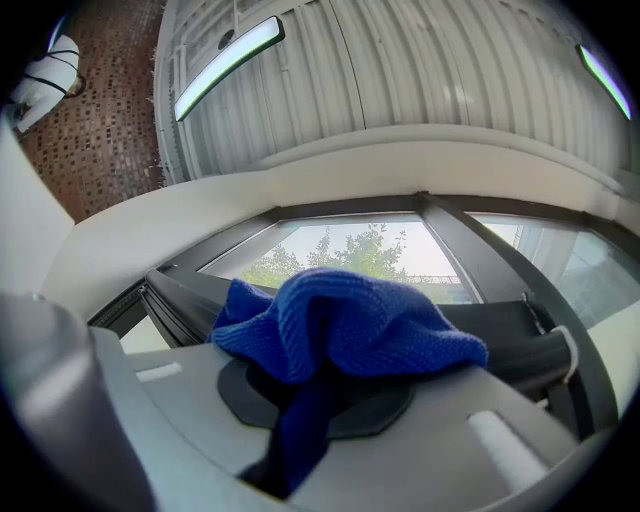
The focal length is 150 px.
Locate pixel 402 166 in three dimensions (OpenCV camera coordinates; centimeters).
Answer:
(44.7, -46.7, 69.0)

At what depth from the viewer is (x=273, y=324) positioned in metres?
0.066

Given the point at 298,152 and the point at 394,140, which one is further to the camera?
the point at 298,152

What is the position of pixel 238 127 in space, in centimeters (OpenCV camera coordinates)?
(-78.2, -121.3, 110.3)

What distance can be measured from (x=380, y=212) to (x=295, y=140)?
2.904 ft

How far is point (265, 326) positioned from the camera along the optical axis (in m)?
0.066

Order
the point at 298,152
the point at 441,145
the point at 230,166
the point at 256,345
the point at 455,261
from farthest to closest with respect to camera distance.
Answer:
the point at 230,166, the point at 298,152, the point at 441,145, the point at 455,261, the point at 256,345

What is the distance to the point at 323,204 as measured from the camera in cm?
94.6

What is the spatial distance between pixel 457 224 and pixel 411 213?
47.5cm

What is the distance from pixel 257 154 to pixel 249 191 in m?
0.644

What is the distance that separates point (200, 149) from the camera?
1333mm

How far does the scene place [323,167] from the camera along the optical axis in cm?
84.4

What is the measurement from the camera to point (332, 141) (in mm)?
822

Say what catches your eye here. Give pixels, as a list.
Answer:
- cloth (345,319)

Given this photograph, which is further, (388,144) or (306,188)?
(306,188)

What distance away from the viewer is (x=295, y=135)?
1016 millimetres

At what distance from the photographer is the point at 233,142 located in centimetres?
119.7

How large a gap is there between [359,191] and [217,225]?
0.800 m
